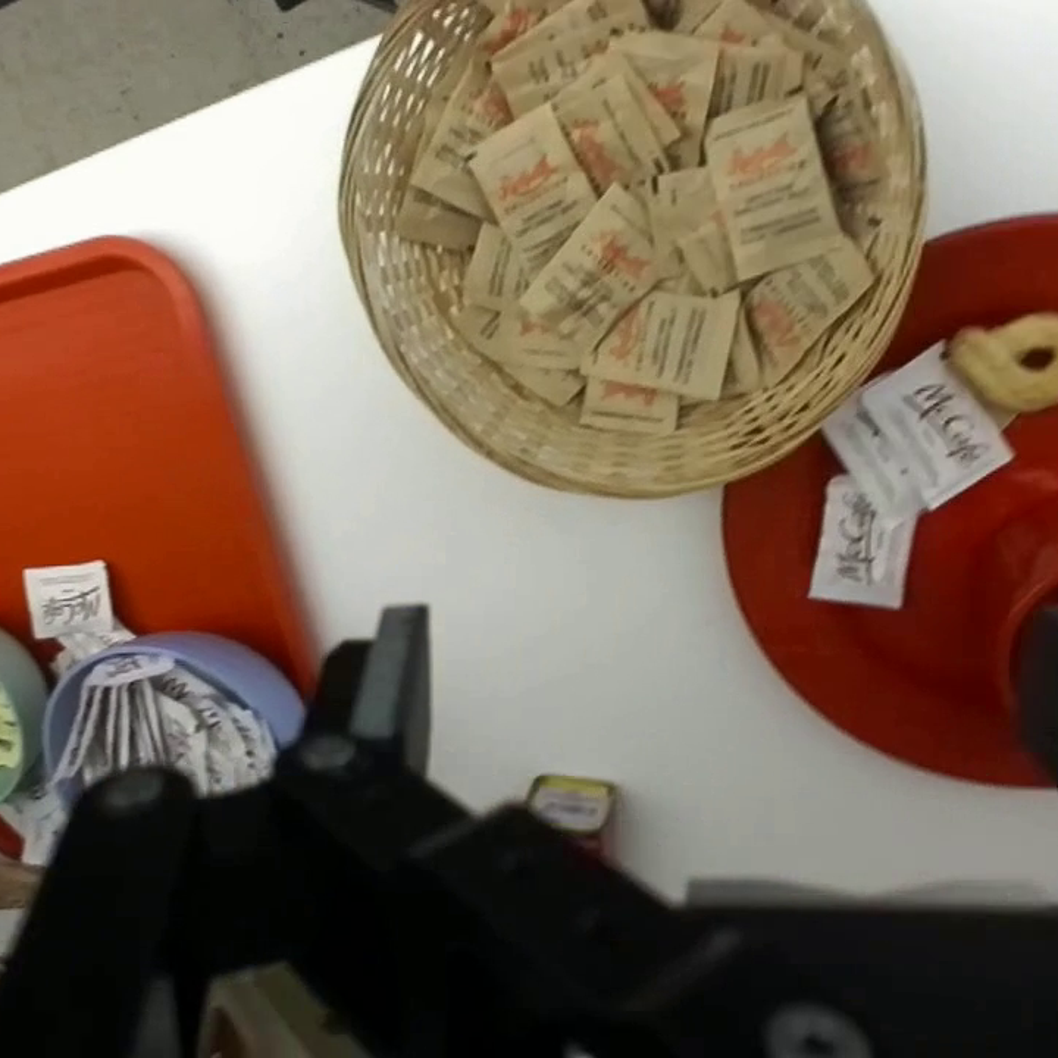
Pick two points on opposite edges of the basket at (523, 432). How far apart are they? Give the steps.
Physical span ≈ 21.7 cm
Edge pixels: (344, 249), (922, 249)
Apparent span = 922 − 344 = 578 px
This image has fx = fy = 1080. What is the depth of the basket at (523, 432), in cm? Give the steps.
Distance = focal length × physical span ÷ apparent span = 1080 × 21.7 ÷ 578 = 40.5 cm
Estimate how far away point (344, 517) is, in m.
0.568
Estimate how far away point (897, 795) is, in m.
0.545
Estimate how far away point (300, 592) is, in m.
0.590
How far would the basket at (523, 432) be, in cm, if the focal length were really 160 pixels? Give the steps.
Distance = focal length × physical span ÷ apparent span = 160 × 21.7 ÷ 578 = 6.0 cm
